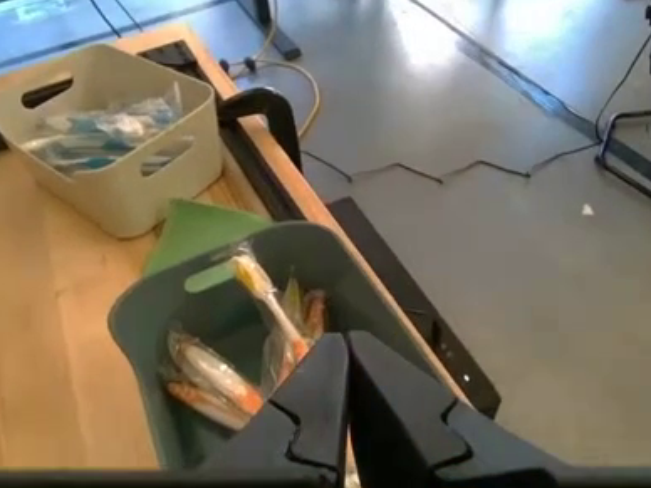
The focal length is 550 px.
> Work out which of the point at (x=492, y=98) and the point at (x=156, y=83) is closer to the camera.
point at (x=156, y=83)
> Which is further into the scene, the point at (x=244, y=59) or the point at (x=537, y=198)?
point at (x=244, y=59)
> Let me know the depth of the point at (x=391, y=364). Report lengths in m. Just the number.
0.09
> Which is the more faraway one, the point at (x=286, y=235) or the point at (x=452, y=89)?
point at (x=452, y=89)
> If you stretched a string from the point at (x=492, y=98) straight to the point at (x=452, y=89), how long would it be? Report lengths in m. Just the number.
0.16
